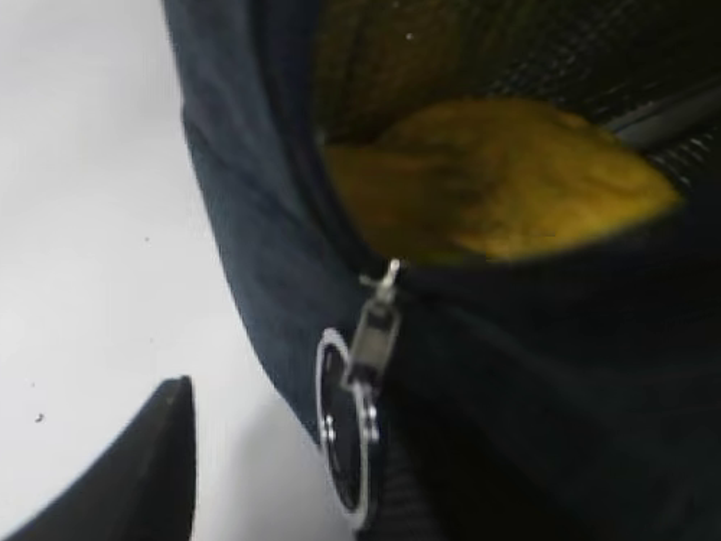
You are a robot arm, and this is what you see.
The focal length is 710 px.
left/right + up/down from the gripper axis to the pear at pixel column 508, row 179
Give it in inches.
Move the gripper 1.8 inches right and 1.4 inches up.
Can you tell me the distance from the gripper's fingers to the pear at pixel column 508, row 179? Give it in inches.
About 2.6 inches straight-line.
